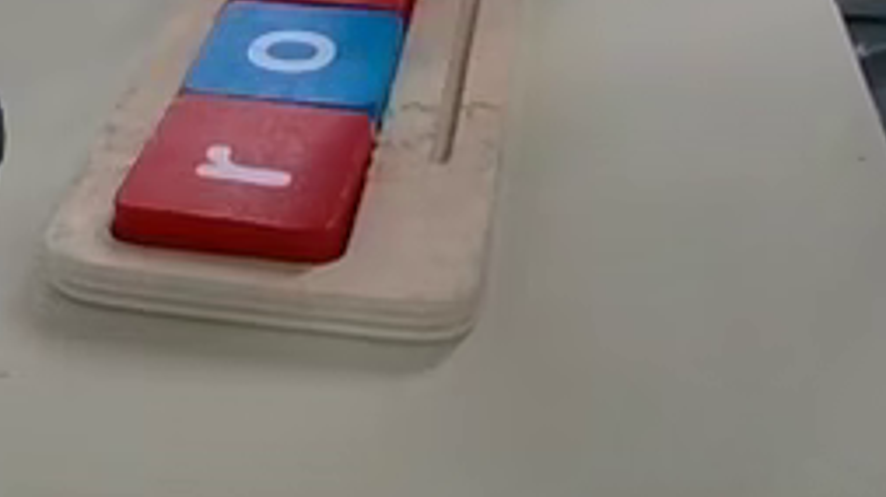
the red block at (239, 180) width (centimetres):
3.2
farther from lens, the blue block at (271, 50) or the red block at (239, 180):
blue block
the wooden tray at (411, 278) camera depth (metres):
0.176
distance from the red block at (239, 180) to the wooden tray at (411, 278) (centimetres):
2.8
